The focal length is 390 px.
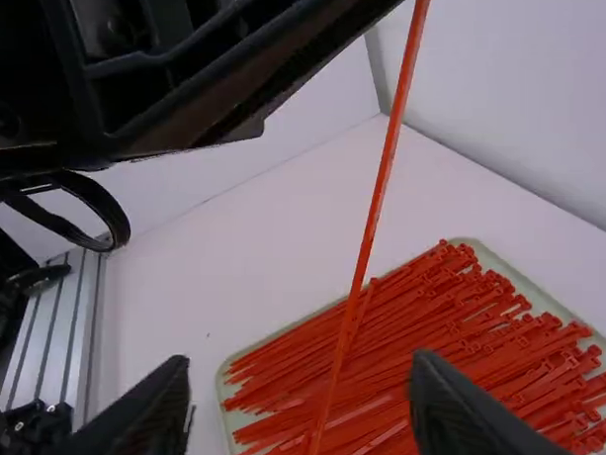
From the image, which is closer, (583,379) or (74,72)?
(74,72)

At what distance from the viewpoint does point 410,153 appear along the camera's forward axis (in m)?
0.717

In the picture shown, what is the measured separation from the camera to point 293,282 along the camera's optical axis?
21.93 inches

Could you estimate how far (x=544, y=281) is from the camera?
0.443 meters

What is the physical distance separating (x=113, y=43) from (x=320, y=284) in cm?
48.4

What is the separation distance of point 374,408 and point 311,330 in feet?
0.401

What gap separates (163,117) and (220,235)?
25.29 inches

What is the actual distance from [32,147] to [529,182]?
63.9 cm

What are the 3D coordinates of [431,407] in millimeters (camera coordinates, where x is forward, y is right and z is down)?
(80, 27, 38)

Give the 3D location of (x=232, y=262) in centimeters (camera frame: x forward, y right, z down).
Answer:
(63.2, -11.4, 5.7)

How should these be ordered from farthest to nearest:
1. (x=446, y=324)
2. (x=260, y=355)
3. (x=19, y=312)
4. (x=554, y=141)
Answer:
1. (x=19, y=312)
2. (x=554, y=141)
3. (x=260, y=355)
4. (x=446, y=324)

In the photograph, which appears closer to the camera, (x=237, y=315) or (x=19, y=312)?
(x=237, y=315)

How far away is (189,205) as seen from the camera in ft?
2.617

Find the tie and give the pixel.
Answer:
(378, 197)

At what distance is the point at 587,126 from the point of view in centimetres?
45.6

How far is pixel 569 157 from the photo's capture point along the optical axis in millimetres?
497

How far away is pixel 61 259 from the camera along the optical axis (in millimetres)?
737

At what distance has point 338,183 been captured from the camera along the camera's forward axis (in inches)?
28.04
